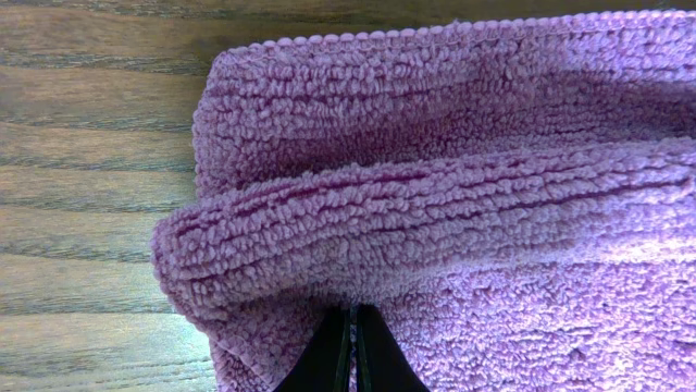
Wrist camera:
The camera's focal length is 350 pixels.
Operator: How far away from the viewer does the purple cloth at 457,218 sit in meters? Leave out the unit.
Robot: 0.071
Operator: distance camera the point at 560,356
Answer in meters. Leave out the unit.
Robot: 0.100
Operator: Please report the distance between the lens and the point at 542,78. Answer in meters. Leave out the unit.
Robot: 0.076
